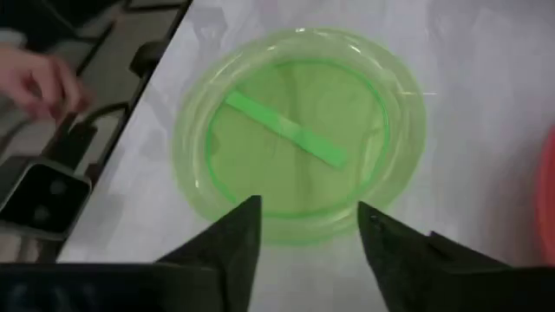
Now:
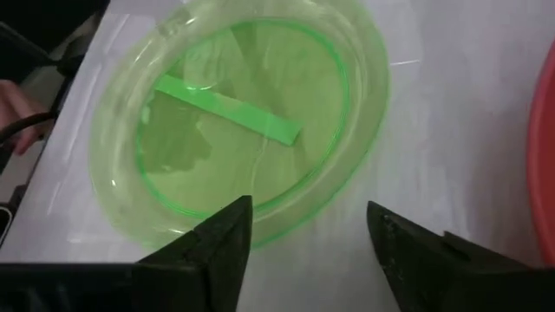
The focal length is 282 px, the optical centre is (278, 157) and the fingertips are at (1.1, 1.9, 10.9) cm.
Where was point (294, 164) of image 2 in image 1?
[340, 184]
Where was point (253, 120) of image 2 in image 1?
[308, 142]
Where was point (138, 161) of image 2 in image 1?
[207, 162]
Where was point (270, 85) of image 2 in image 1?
[324, 116]
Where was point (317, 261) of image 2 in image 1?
[346, 267]
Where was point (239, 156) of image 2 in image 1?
[295, 170]
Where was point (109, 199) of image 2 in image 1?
[191, 192]
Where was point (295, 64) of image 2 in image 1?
[346, 103]
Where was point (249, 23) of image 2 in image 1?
[311, 61]
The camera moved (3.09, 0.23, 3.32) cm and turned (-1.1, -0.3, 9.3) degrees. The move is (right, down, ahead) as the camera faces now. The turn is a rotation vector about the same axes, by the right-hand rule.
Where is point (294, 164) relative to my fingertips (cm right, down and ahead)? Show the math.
Match in image 1: (340, 184)
Lens distortion: small
Without the rotation = (340, 184) rotated by (1.1, 0.3, -9.3) degrees = (345, 168)
Shift in x = 345 - 294 = 51 px
Pixels from centre = 345 - 278 = 67 px
Depth = (focal length × move right - pixels from centre × move ahead) / shift = (282 × 3.09 - 67 × 3.32) / 51 = (871.38 - 222.44) / 51 = 648.94 / 51 = 12.7 cm
Right of the camera = (x - centre x) × depth / focal length = (294 - 278) × 12.7 / 282 = 0.7 cm
Down from the camera = (y - centre y) × depth / focal length = (164 - 157) × 12.7 / 282 = 0.3 cm
Offset = (right, down, depth) - fingertips = (0.7, 0.3, 12.7) - (1.1, 1.9, 10.9) = (-0.4, -1.6, 1.8) cm
Between the fingers? no
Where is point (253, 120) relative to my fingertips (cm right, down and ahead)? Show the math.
Match in image 1: (308, 142)
Lens distortion: small
Without the rotation = (308, 142) rotated by (1.1, 0.3, -9.3) degrees = (306, 132)
Shift in x = 306 - 253 = 53 px
Pixels from centre = 306 - 278 = 28 px
Depth = (focal length × move right - pixels from centre × move ahead) / shift = (282 × 3.09 - 28 × 3.32) / 53 = (871.38 - 92.96) / 53 = 778.42 / 53 = 14.7 cm
Right of the camera = (x - centre x) × depth / focal length = (253 - 278) × 14.7 / 282 = -1.3 cm
Down from the camera = (y - centre y) × depth / focal length = (120 - 157) × 14.7 / 282 = -1.9 cm
Offset = (right, down, depth) - fingertips = (-1.3, -1.9, 14.7) - (1.1, 1.9, 10.9) = (-2.4, -3.8, 3.8) cm
Between the fingers? no
